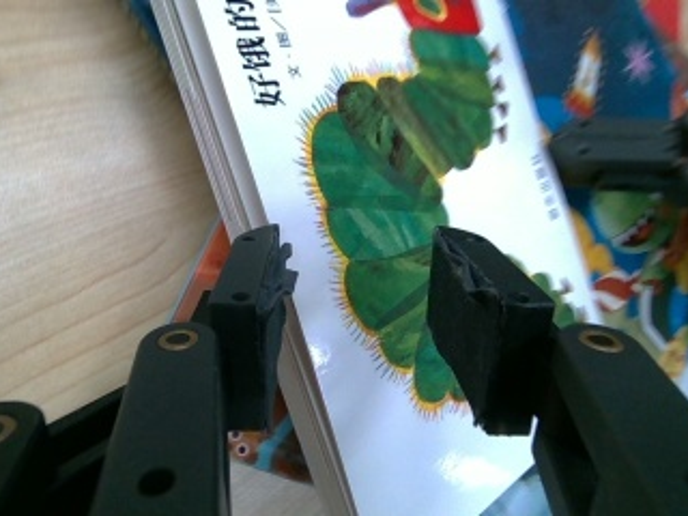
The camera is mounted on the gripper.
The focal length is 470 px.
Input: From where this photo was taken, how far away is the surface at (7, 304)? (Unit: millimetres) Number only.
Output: 137
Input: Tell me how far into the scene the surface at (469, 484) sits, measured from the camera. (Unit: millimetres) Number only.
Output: 161
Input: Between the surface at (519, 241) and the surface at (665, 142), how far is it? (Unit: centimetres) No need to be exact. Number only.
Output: 6
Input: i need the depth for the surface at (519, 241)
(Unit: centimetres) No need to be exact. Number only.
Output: 18
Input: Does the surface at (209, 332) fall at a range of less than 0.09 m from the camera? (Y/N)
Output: Y
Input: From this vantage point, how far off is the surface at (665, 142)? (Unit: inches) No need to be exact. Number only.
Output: 7
